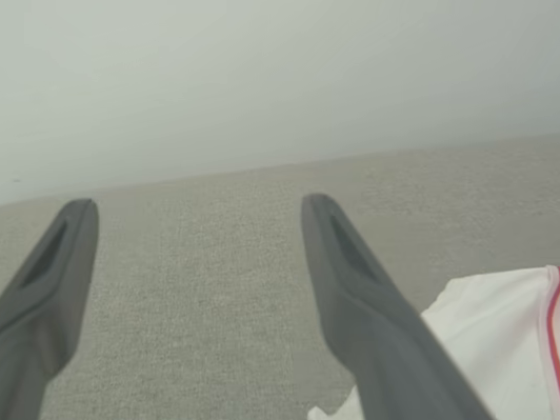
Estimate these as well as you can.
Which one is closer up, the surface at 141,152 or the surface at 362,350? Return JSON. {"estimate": "surface at 362,350"}
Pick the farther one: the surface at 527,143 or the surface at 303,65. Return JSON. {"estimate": "surface at 303,65"}
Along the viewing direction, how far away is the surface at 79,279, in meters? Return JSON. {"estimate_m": 0.086}
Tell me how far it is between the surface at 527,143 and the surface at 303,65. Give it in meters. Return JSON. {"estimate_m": 0.268}
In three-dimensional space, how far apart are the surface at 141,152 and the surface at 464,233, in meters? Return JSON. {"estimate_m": 0.440}
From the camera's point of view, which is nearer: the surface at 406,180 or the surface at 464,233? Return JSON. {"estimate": "surface at 464,233"}
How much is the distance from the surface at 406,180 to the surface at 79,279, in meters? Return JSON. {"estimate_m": 0.384}
